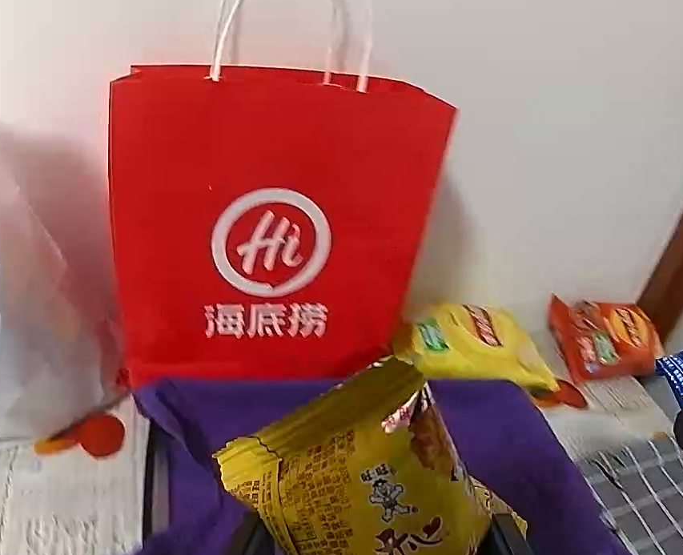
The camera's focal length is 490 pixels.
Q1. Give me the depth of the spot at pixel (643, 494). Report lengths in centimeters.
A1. approx. 37.9 centimeters

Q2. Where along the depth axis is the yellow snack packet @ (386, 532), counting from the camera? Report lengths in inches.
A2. approx. 3.4 inches

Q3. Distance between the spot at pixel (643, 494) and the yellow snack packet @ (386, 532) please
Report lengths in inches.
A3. approx. 17.1 inches

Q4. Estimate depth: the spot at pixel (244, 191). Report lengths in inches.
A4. approx. 12.9 inches

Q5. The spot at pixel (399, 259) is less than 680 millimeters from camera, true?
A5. yes

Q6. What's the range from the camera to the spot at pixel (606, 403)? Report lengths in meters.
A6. approx. 0.513 meters

